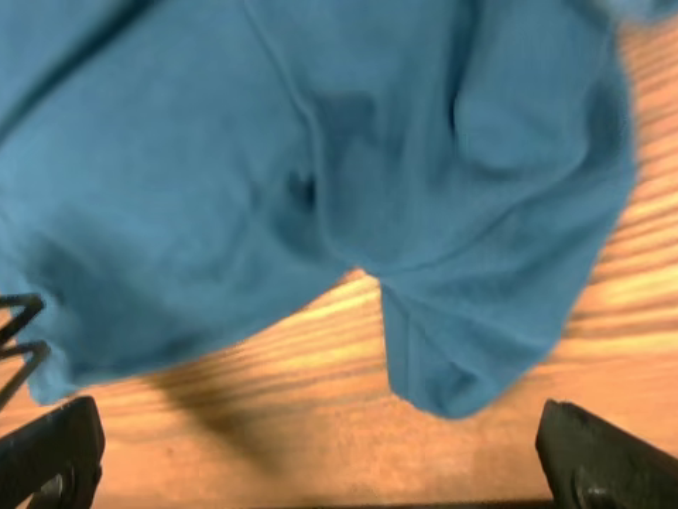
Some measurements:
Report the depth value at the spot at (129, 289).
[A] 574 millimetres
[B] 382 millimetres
[B] 382 millimetres
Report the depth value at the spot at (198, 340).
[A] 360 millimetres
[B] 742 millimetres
[A] 360 millimetres
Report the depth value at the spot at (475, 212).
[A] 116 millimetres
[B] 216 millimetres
[B] 216 millimetres
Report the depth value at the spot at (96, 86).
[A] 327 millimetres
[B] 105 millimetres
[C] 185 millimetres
[A] 327 millimetres
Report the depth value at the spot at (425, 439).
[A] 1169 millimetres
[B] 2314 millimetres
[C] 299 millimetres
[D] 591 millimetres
[C] 299 millimetres
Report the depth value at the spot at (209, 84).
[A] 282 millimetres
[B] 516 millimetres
[A] 282 millimetres
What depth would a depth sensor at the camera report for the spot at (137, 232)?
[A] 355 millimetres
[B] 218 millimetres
[A] 355 millimetres
